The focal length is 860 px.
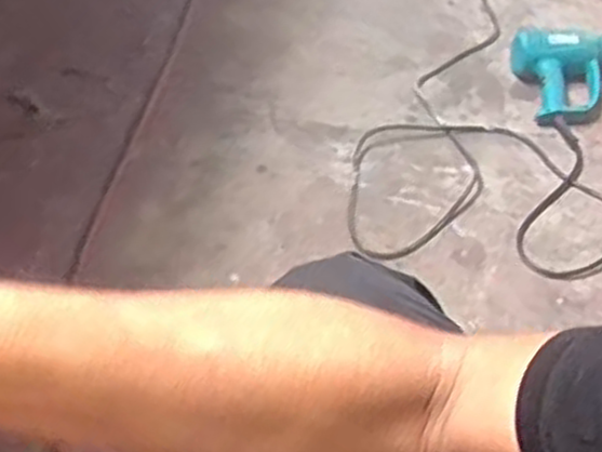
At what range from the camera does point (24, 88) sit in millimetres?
1407

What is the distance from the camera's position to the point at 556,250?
3.706 ft

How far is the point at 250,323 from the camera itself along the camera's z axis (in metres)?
0.35

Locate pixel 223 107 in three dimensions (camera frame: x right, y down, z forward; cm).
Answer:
(-12.4, -18.9, 138.6)

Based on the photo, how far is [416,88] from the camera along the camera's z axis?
1.39 metres

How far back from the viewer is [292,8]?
1.54 metres

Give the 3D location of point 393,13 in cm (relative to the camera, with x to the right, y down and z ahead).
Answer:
(16.3, -37.2, 150.6)

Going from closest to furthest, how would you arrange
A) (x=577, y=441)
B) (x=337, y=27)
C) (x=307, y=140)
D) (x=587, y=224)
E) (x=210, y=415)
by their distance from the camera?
(x=577, y=441), (x=210, y=415), (x=587, y=224), (x=307, y=140), (x=337, y=27)

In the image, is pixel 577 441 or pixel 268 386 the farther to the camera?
pixel 268 386

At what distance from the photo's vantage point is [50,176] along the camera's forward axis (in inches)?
52.20

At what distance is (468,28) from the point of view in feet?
4.80

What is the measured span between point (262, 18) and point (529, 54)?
0.51m

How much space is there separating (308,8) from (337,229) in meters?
0.51

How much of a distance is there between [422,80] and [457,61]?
7.6cm

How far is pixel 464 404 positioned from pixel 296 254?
84.1 centimetres

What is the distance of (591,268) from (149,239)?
61.1cm

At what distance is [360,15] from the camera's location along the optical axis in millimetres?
1514

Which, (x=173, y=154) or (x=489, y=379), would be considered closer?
(x=489, y=379)

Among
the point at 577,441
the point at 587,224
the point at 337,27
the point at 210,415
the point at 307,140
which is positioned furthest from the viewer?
the point at 337,27

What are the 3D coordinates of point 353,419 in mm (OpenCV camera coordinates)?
(22, 79, 355)

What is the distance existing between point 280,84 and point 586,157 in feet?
1.66

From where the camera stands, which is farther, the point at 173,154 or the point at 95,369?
the point at 173,154

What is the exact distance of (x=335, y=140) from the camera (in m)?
1.32
